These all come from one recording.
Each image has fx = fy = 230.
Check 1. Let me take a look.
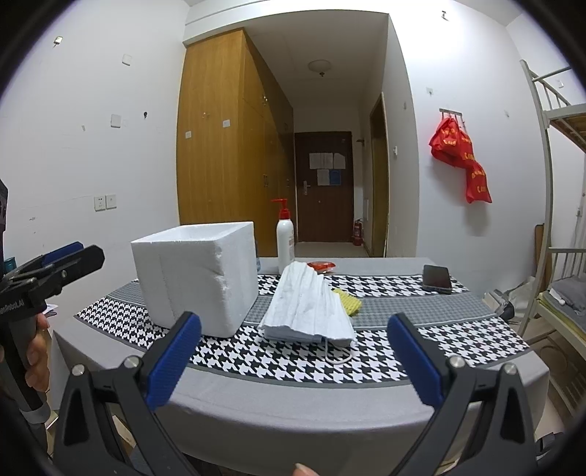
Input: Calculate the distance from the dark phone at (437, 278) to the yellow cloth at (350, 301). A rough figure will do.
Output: 272 mm
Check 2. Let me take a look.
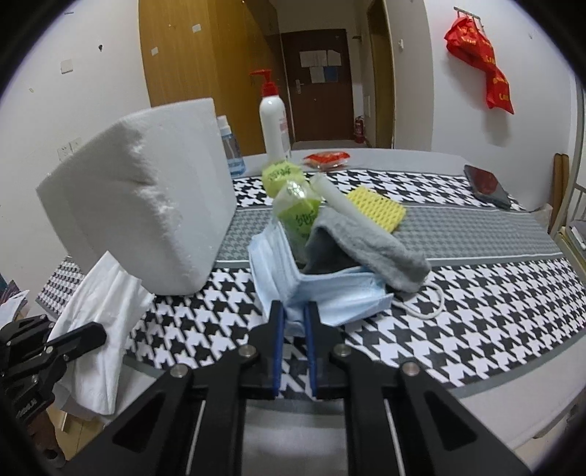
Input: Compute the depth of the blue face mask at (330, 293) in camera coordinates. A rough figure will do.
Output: 123 mm
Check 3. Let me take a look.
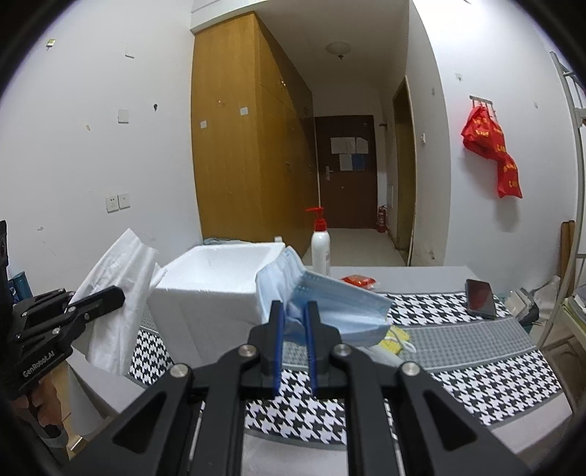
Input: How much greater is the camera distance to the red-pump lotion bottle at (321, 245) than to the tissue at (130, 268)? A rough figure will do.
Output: 338 mm
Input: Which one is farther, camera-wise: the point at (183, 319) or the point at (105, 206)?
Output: The point at (105, 206)
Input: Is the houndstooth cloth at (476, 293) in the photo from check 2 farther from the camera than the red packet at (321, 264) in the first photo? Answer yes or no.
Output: No
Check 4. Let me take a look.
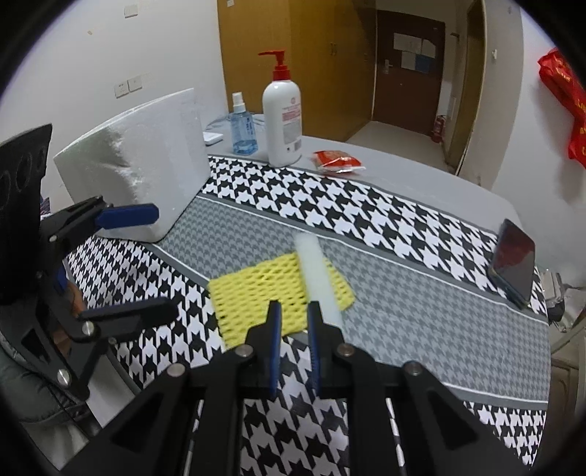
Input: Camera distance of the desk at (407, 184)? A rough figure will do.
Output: 318 mm
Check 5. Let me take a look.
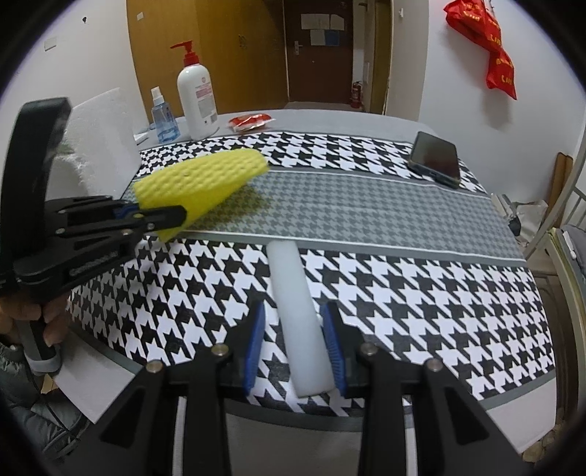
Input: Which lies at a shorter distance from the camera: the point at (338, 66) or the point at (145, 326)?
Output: The point at (145, 326)
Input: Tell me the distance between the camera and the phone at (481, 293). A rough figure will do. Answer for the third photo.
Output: 394 mm
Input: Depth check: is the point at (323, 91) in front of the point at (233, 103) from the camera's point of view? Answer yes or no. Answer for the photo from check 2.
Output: No
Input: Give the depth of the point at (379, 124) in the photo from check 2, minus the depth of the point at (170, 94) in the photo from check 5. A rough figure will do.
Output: 1196 mm
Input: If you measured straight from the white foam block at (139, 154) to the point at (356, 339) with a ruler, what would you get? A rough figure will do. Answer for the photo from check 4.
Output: 279 mm
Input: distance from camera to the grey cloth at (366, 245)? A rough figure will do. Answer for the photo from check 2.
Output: 155 mm
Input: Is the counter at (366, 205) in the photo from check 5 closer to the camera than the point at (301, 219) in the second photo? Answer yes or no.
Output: No
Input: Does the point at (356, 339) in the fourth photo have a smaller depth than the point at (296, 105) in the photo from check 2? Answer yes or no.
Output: Yes
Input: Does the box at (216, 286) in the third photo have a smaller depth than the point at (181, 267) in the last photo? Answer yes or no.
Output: No
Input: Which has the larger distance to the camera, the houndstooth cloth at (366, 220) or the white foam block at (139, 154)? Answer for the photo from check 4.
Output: The houndstooth cloth
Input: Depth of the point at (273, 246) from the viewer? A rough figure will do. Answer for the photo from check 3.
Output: 372 mm
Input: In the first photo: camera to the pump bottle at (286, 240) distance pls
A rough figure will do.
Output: 571 mm
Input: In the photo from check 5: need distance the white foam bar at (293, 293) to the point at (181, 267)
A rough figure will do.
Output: 100 mm
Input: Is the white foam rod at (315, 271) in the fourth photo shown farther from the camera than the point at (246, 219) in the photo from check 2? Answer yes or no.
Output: No
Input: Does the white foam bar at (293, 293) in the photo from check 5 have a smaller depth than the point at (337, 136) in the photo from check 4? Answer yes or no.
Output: Yes
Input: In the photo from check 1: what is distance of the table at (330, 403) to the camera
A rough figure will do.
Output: 206 mm
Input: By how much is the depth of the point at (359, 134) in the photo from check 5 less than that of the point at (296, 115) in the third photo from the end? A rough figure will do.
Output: 2074 mm
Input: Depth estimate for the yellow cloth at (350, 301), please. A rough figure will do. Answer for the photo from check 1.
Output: 400 mm
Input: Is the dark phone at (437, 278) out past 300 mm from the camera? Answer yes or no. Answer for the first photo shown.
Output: Yes
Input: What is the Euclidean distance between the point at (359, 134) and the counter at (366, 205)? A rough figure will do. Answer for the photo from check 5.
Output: 195 mm
